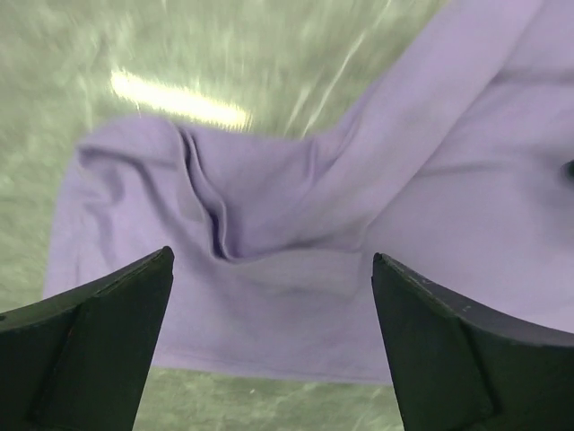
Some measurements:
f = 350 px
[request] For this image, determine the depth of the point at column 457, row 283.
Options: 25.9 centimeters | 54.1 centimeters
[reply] 25.9 centimeters
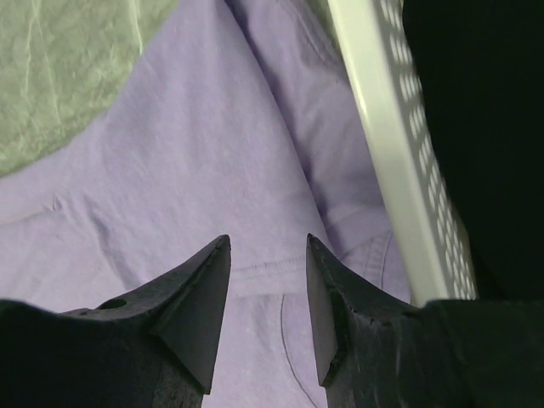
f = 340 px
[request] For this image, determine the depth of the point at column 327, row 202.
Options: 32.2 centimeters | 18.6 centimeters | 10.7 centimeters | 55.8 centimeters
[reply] 18.6 centimeters
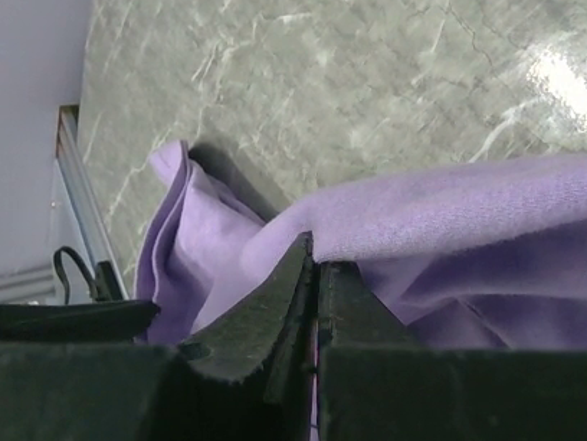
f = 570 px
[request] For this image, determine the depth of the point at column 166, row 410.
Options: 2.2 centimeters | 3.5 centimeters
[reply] 3.5 centimeters
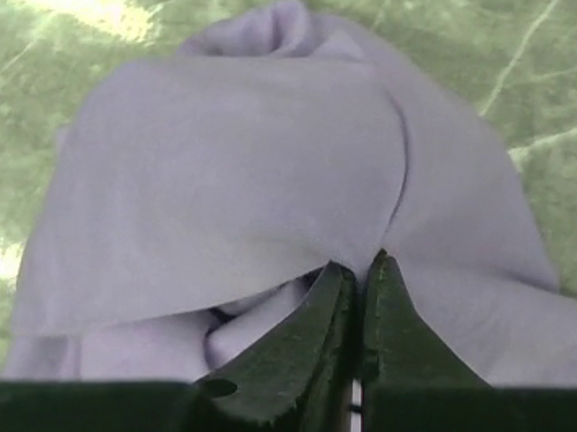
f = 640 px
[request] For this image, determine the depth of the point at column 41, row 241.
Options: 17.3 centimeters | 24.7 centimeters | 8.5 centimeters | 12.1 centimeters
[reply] 24.7 centimeters
